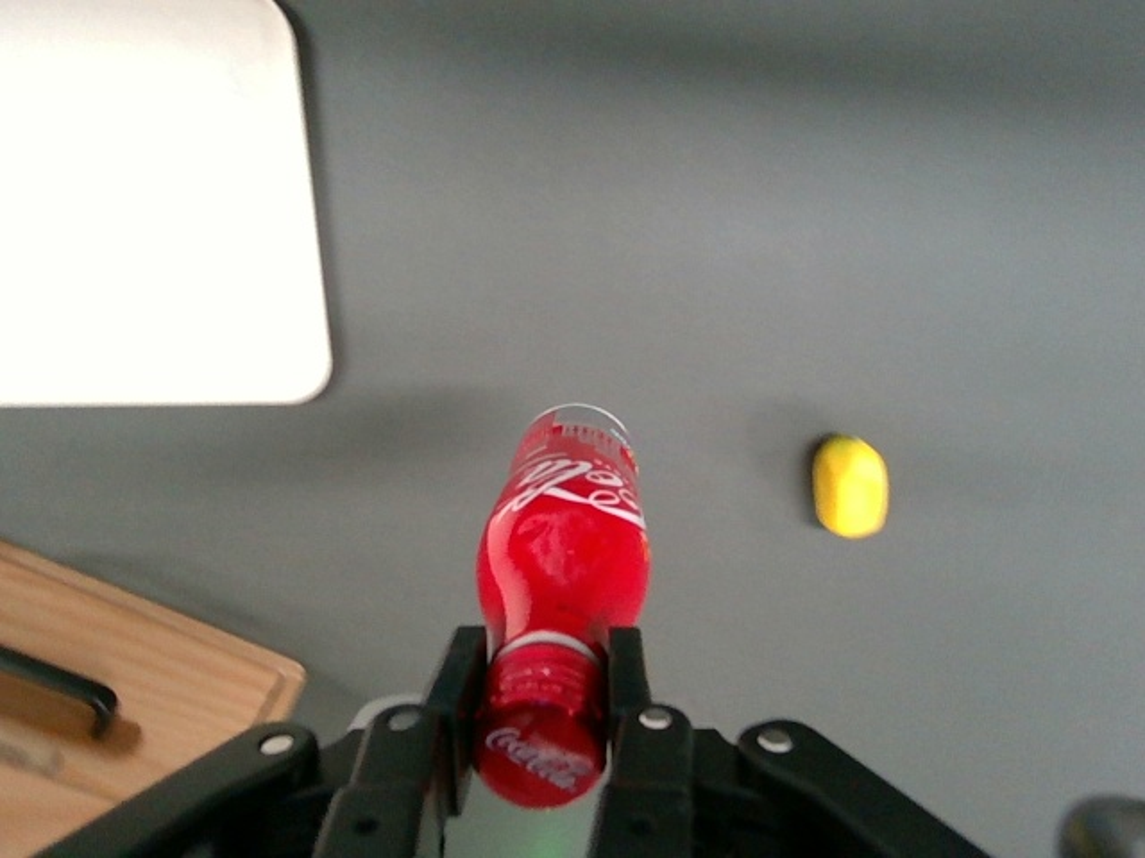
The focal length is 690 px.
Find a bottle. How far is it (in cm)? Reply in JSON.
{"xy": [564, 537], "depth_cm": 18.2}
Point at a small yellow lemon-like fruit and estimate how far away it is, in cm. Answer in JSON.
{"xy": [848, 485], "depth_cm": 51.5}
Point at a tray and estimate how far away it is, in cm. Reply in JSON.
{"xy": [161, 217], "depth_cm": 45.7}
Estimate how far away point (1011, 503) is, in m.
0.578
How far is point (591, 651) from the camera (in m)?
0.147
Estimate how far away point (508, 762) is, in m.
0.130
